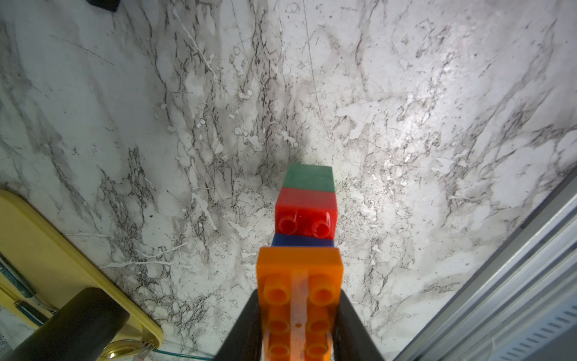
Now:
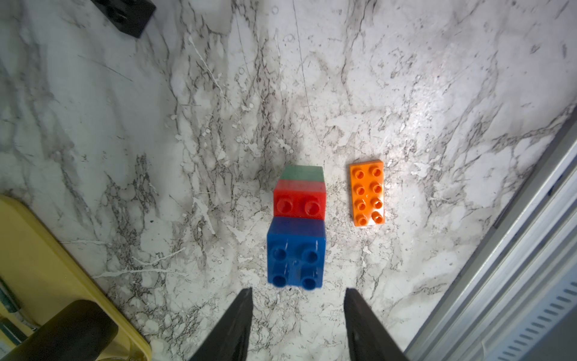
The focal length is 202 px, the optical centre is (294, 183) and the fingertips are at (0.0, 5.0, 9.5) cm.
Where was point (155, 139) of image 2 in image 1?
[146, 131]
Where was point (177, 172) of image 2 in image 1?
[172, 166]
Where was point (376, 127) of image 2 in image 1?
[394, 117]
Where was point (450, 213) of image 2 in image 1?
[472, 213]
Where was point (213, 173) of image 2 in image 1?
[211, 168]
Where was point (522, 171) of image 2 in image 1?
[564, 168]
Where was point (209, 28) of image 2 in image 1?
out of view
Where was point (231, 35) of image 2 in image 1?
[222, 5]
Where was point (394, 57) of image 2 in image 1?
[422, 31]
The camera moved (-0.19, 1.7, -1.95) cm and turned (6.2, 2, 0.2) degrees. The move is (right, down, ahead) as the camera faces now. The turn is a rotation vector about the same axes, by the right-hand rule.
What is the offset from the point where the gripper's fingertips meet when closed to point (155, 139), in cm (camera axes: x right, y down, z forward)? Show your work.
Same point in image 1: (146, 131)
Lens distortion: small
With the camera's turn undone = (146, 131) rotated by (-6.2, -2, -0.2) degrees = (138, 153)
Disparity in x = 138 - 155 = -17 px
Pixels from centre = 138 - 294 = -156 px
Depth = (focal length * move right - pixels from centre * move ahead) / disparity = (202 * (-0.19) - (-156) * (-1.95)) / (-17) = (-38.38 - 304.2) / (-17) = -342.58 / (-17) = 20.2 cm
Right of the camera: about -14.1 cm
Down from the camera: about -4.2 cm
Offset = (right, down, depth) - fingertips = (-14.1, -4.2, 20.2) - (0.0, 5.0, 9.5) = (-14.1, -9.2, 10.7) cm
Would the fingertips close on that exact spot? no
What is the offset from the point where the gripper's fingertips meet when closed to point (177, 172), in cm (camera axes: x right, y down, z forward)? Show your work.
Same point in image 1: (172, 166)
Lens distortion: small
With the camera's turn undone = (172, 166) rotated by (-6.2, -2, -0.2) degrees = (163, 188)
Disparity in y = 188 - 172 = 16 px
Pixels from centre = 188 - 183 = 5 px
Depth = (focal length * move down - pixels from centre * move ahead) / disparity = (202 * 1.7 - 5 * (-1.95)) / 16 = (343.4 - (-9.75)) / 16 = 353.15 / 16 = 22.1 cm
Right of the camera = (x - centre x) * depth / focal length = (177 - 294) * 22.1 / 202 = -12.8 cm
Down from the camera = (y - centre y) * depth / focal length = (172 - 183) * 22.1 / 202 = -1.2 cm
Offset = (right, down, depth) - fingertips = (-12.8, -1.2, 22.1) - (0.0, 5.0, 9.5) = (-12.8, -6.2, 12.6) cm
Would the fingertips close on that exact spot? no
